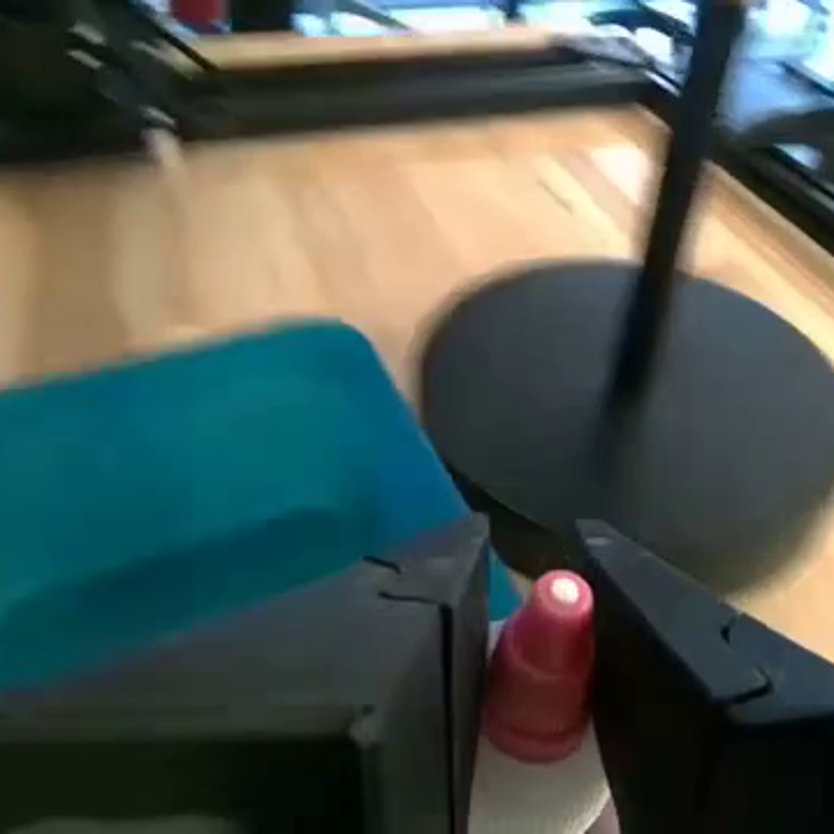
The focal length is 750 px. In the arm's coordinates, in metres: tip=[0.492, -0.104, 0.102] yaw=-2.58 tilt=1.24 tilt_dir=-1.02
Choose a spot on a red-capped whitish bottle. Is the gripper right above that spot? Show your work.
Red-capped whitish bottle: pixel (543, 675)
Where the gripper would land: below the image
Offset right in the image ~ -0.002 m
Offset up in the image ~ -0.026 m (as if seen from straight overhead; perspective puts the point's pixel above the landing spot)
Image right, in the arm's axes = (cos(yaw), sin(yaw)) = (cos(-2.58), sin(-2.58)) = (-0.846, -0.533)
Image up, in the arm's axes = (-sin(yaw), cos(yaw)) = (0.533, -0.846)
Move = offset right * image right + offset up * image up = -0.002 * (-0.846, -0.533) + (-0.026) * (0.533, -0.846) = (-0.012, 0.023) m
Goal = tip + move = (0.492, -0.104) + (-0.012, 0.023) = (0.480, -0.081) m
Distance to move = sqrt((-0.012)**2 + 0.023**2) = 0.026 m
Lined up (within 0.02 m)? 0.026 >= 0.02, so no
